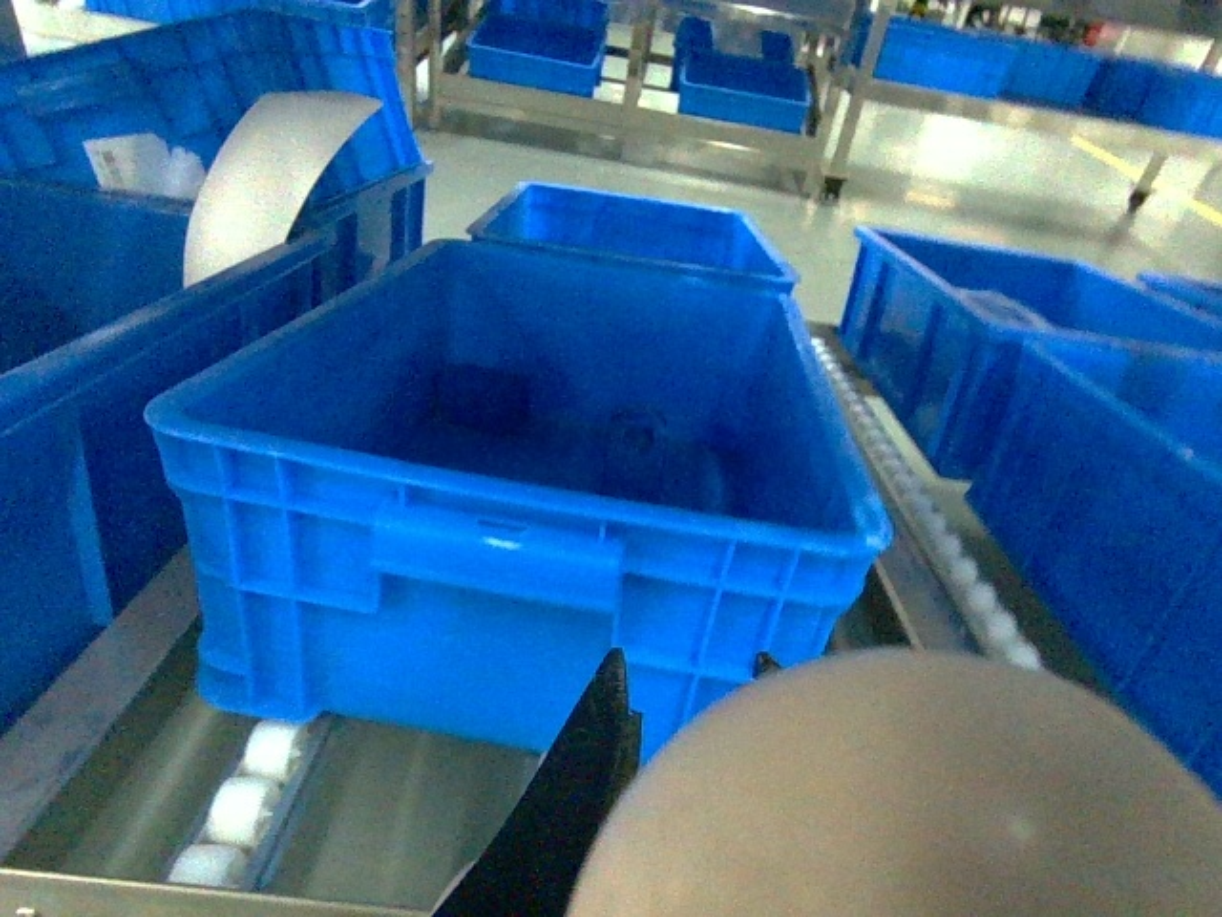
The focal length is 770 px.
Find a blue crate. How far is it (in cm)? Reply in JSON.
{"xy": [569, 457], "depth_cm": 71.1}
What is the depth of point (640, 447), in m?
0.708
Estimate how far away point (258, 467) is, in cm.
31.7
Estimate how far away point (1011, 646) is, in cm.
55.2
